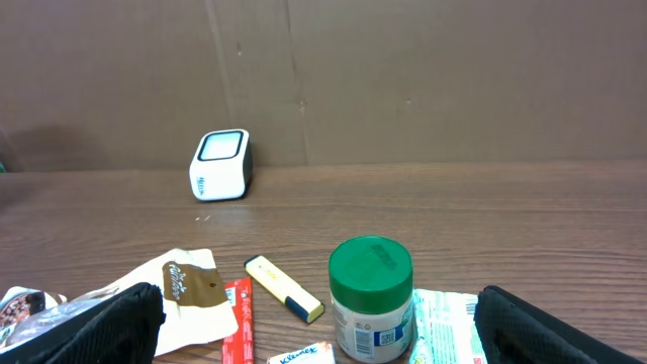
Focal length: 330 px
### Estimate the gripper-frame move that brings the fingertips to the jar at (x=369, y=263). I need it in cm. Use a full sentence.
The gripper should go 3.7 cm to the right, 9.1 cm down and 13.1 cm forward.

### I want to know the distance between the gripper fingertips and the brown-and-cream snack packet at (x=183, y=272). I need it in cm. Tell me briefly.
approx 30.4 cm

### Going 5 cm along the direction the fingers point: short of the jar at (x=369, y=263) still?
Yes.

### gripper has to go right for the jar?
Yes.

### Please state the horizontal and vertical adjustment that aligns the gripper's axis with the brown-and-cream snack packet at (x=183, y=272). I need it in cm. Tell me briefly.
It's 14.9 cm to the left and 16.6 cm down.

